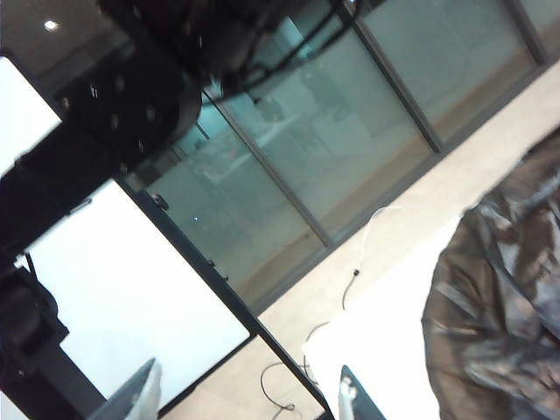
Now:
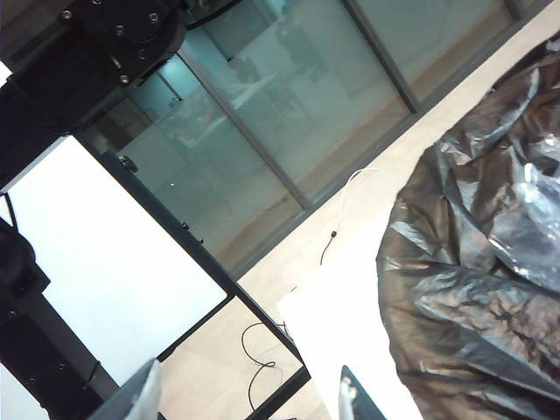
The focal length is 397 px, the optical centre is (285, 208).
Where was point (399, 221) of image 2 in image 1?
[443, 283]
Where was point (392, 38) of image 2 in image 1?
[415, 80]
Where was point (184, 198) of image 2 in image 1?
[207, 232]
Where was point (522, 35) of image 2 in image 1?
[546, 78]
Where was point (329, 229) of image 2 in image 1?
[351, 267]
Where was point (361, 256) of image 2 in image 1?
[389, 301]
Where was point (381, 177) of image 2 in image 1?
[405, 216]
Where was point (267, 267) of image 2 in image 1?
[287, 304]
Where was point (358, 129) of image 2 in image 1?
[380, 167]
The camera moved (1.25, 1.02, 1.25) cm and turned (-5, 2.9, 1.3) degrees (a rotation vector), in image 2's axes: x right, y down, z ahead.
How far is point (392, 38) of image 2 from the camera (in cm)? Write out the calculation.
Same point in image 1: (415, 80)
Lens distortion: small
Without the rotation = (415, 80) rotated by (5, -2.9, -1.3) degrees = (394, 40)
Disparity in x = 394 - 392 = 2 px, too small to triangulate
Depth by eye: about 286.9 cm
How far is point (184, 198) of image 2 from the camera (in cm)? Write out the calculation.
Same point in image 1: (207, 232)
Lens distortion: small
Without the rotation = (207, 232) rotated by (5, -2.9, -1.3) degrees = (186, 199)
Disparity in x = 186 - 184 = 2 px, too small to triangulate
Depth by eye: about 283.5 cm
